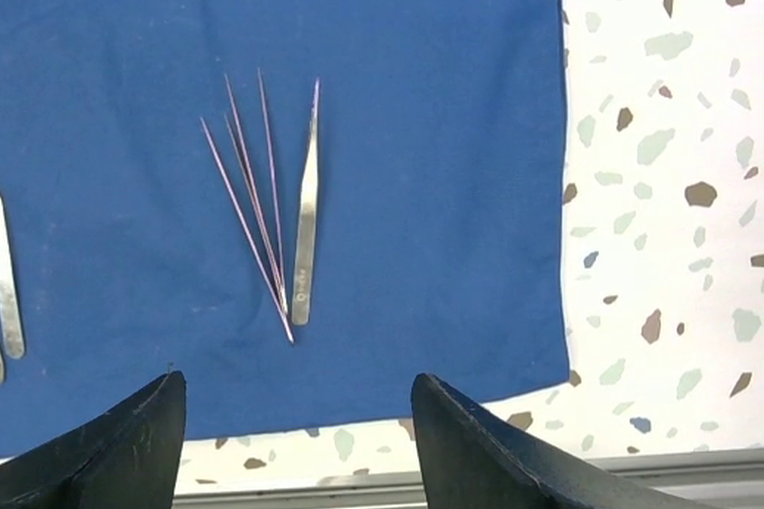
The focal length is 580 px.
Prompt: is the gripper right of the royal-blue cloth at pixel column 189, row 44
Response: Yes

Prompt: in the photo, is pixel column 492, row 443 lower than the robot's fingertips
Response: Yes

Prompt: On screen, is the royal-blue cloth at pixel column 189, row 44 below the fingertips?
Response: No

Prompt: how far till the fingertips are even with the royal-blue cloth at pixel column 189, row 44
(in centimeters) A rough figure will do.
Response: 22 centimetres

